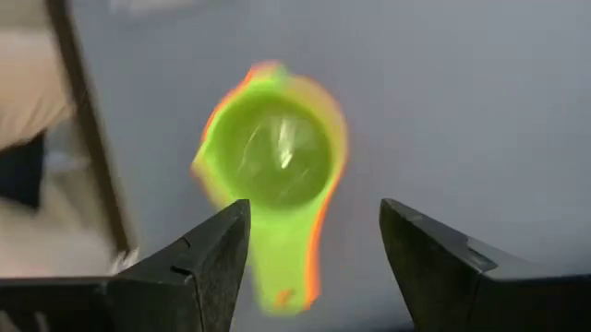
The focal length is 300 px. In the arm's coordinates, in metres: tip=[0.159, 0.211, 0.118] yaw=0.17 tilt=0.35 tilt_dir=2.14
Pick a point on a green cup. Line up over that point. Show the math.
Green cup: at (273, 152)
Spot straight below the gripper: (331, 195)
Error right in the picture ≈ -0.036 m
Error up in the picture ≈ 0.025 m
Picture right, in the arm's axes = (cos(yaw), sin(yaw)) = (cos(0.17), sin(0.17)) = (0.986, 0.169)
Picture up, in the arm's axes = (-sin(yaw), cos(yaw)) = (-0.169, 0.986)
Move = error right · picture right + error up · picture up = -0.036 · (0.986, 0.169) + 0.025 · (-0.169, 0.986) = (-0.040, 0.019) m
New position = tip + move = (0.159, 0.211) + (-0.040, 0.019) = (0.119, 0.230) m
Distance to move = √((-0.040)² + 0.019²) = 0.044 m
Lined up before the move (within 0.02 m)? 0.044 ≥ 0.02, so no
